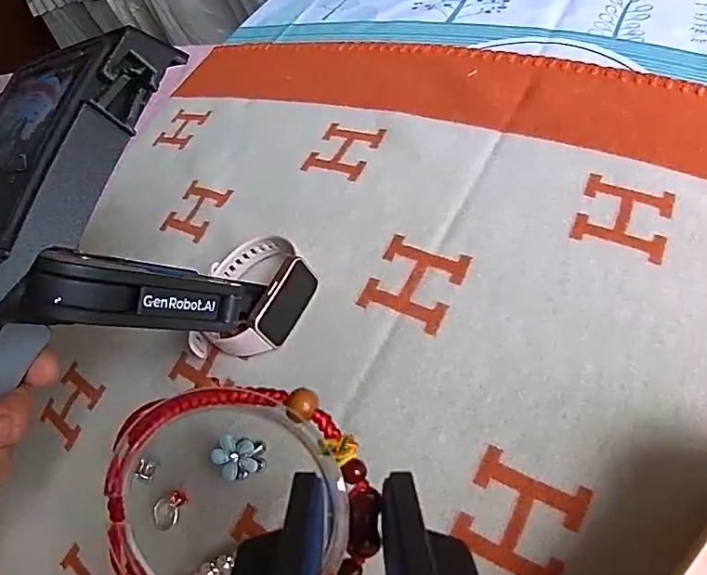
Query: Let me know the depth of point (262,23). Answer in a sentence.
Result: The camera sees point (262,23) at a depth of 51.7 cm.
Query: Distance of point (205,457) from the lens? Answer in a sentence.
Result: The distance from the camera to point (205,457) is 25.5 cm.
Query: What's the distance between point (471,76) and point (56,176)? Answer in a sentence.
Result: The segment joining point (471,76) and point (56,176) has a length of 26.9 cm.
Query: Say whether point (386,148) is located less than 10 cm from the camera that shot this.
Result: No
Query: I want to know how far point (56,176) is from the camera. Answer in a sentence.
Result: Point (56,176) is at a depth of 16.2 cm.
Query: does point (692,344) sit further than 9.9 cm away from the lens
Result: Yes
